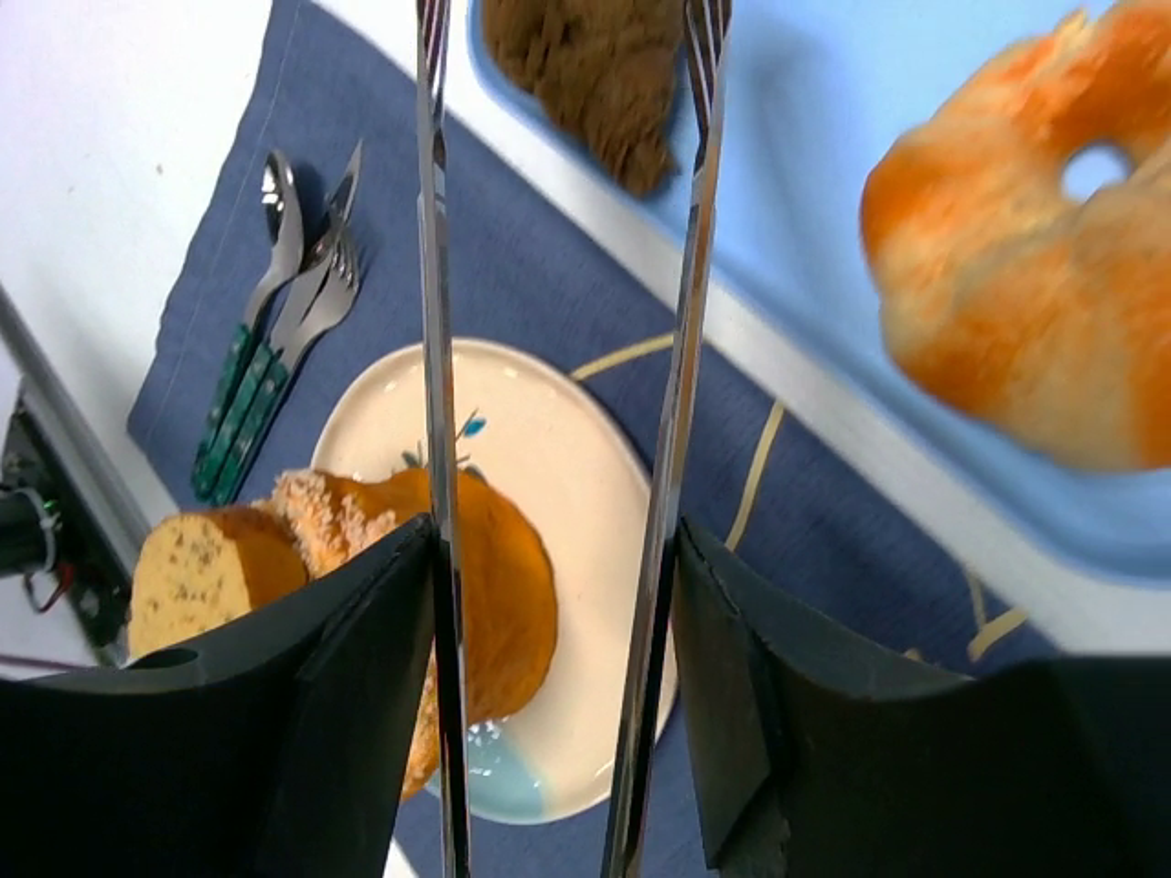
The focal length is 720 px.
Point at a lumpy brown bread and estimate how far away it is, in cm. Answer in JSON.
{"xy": [1027, 297], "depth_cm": 15.8}
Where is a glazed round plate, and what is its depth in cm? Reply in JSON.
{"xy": [542, 443], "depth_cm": 28.4}
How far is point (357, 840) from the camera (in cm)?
9.6
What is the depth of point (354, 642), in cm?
9.2
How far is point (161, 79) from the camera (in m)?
0.414
